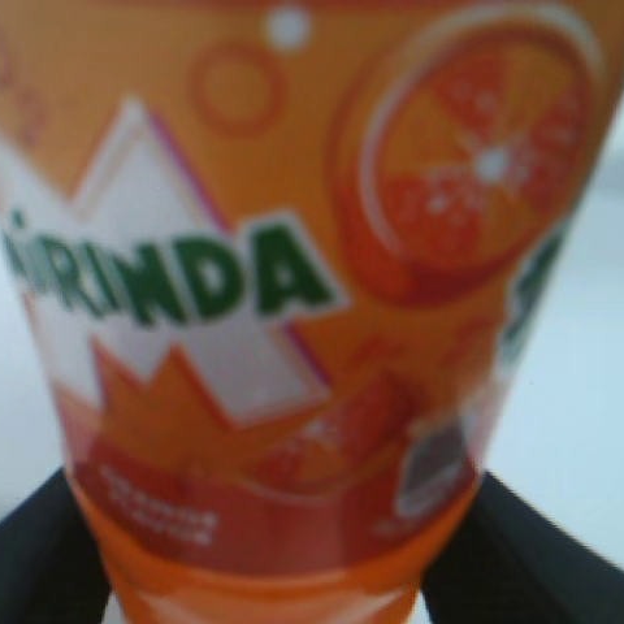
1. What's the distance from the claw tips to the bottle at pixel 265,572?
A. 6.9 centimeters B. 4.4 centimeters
B.
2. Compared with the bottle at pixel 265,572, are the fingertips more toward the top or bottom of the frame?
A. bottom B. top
B.
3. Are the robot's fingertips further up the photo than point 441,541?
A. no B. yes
B.
